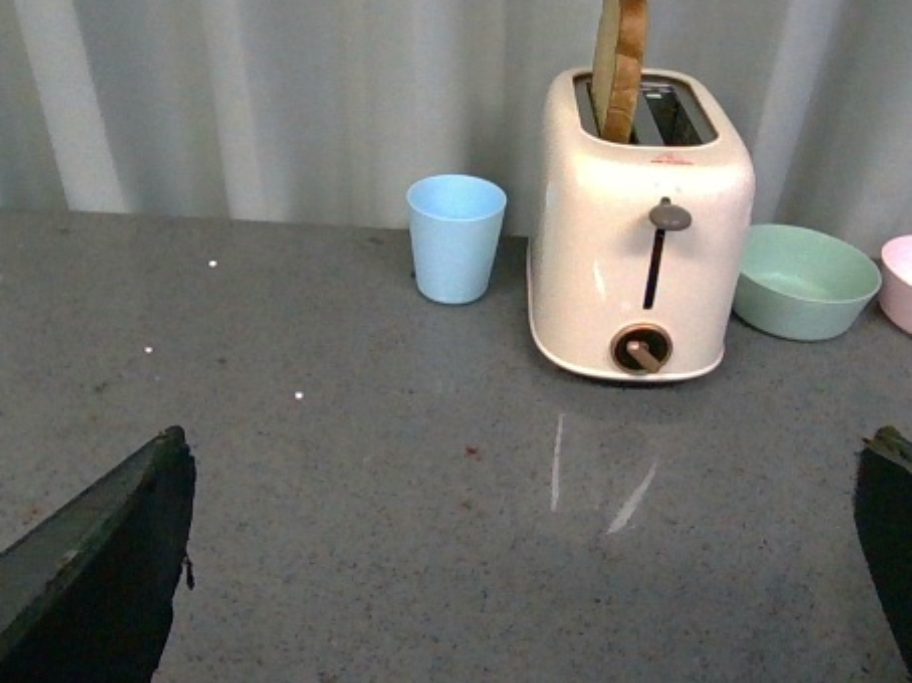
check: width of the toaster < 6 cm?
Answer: no
